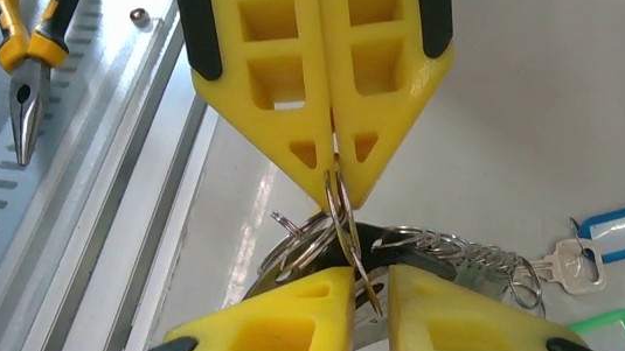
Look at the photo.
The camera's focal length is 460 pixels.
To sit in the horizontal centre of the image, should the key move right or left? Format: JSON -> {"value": "left"}
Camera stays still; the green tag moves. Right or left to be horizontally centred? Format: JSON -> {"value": "left"}
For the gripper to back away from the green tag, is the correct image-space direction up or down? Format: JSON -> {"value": "up"}
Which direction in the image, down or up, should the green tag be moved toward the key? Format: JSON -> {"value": "up"}
